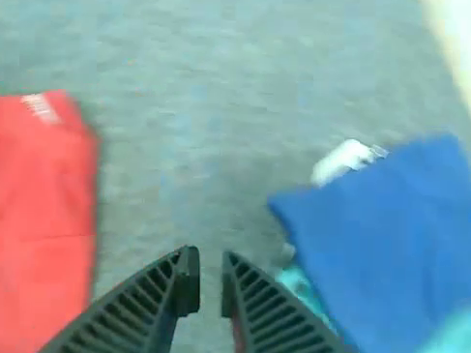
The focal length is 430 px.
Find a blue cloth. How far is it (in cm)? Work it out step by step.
Position in the image: (399, 242)
Edge pixels: (357, 172), (448, 315)
Size in pixels = sqrt((448 - 357)^2 + (315 - 172)^2) = 169 px
Real size: about 12.2 cm
Depth = focal length * real size / size in pixels = 430 * 12.2 / 169 = 31.0 cm
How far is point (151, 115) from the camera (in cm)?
37.1
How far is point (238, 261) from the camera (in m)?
0.13
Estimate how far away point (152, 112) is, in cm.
37.1
